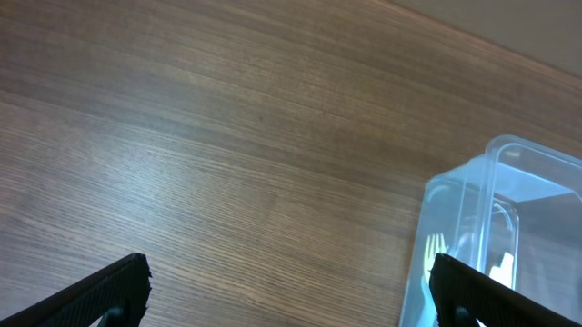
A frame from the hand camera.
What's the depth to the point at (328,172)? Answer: It's 301 mm away.
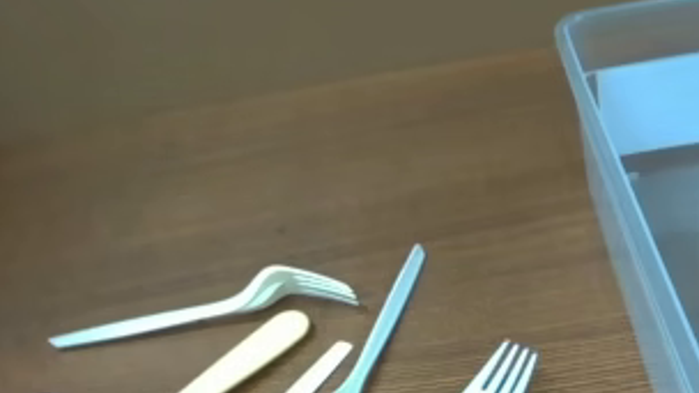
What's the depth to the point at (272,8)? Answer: It's 597 mm away.
